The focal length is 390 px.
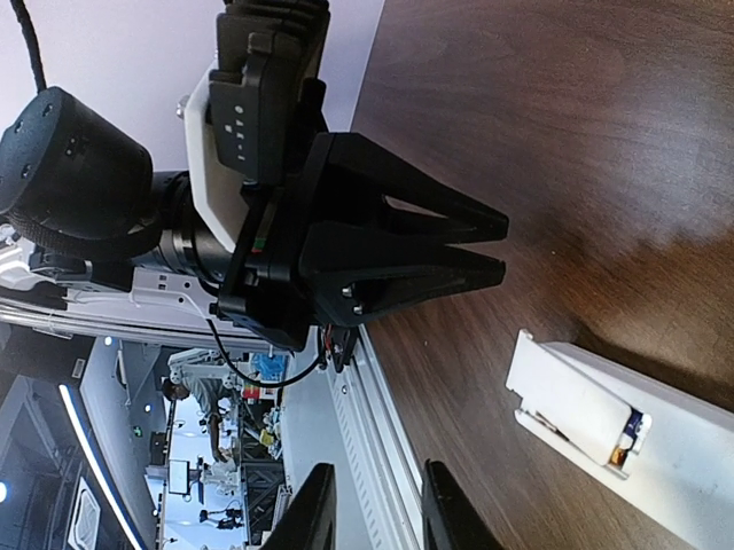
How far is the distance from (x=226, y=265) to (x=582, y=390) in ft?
0.50

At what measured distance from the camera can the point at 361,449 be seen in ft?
1.16

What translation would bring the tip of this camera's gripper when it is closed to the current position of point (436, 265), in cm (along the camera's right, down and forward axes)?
(2.2, -5.7, 4.9)

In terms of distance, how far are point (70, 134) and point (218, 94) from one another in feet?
0.25

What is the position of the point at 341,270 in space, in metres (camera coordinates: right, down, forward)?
(-0.011, -0.001, 0.133)

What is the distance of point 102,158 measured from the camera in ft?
0.40

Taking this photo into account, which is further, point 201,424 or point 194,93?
point 201,424

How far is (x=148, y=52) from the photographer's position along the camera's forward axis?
0.45 metres

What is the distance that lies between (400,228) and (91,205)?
0.454 feet

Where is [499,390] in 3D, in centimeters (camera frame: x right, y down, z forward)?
(6.6, 6.1, 19.0)

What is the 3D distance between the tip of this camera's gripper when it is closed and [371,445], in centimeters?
26.5

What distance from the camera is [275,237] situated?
0.457 ft

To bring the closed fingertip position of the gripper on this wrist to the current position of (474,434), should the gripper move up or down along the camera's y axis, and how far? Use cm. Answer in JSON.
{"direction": "down", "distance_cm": 3.8}

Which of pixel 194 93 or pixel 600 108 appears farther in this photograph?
pixel 600 108

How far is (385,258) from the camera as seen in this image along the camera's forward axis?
0.450 ft

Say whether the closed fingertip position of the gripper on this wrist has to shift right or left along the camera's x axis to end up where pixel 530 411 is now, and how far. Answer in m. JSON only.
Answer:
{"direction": "right", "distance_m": 0.062}

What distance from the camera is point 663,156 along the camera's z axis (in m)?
0.11

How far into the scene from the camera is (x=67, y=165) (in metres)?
0.11

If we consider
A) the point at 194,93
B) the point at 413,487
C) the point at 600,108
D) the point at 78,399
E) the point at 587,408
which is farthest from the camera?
the point at 78,399

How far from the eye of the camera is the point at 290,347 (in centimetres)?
17.0

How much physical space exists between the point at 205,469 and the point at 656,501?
3.68 meters

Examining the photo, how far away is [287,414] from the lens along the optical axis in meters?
0.80

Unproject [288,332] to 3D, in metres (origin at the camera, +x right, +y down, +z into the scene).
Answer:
(-0.034, 0.024, 0.153)

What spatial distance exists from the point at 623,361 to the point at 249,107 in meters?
0.15

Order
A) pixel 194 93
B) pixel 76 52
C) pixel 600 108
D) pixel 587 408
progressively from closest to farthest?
pixel 194 93, pixel 587 408, pixel 600 108, pixel 76 52

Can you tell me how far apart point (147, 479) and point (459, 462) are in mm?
3969

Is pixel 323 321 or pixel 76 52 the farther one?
pixel 76 52
